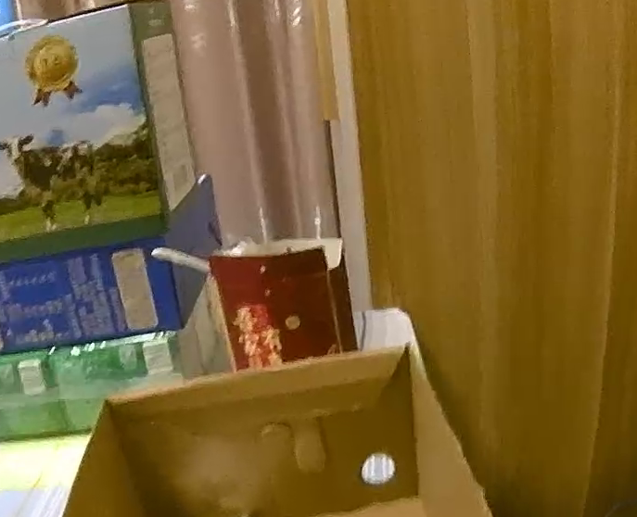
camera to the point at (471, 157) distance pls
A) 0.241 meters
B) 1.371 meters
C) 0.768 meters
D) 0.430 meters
C
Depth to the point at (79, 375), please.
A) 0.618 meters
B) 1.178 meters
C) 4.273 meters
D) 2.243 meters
A
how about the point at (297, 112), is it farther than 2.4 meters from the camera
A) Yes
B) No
B
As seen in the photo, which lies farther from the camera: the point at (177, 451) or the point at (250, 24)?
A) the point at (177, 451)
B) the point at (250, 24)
B
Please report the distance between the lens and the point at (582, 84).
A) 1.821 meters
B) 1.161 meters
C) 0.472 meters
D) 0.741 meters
D
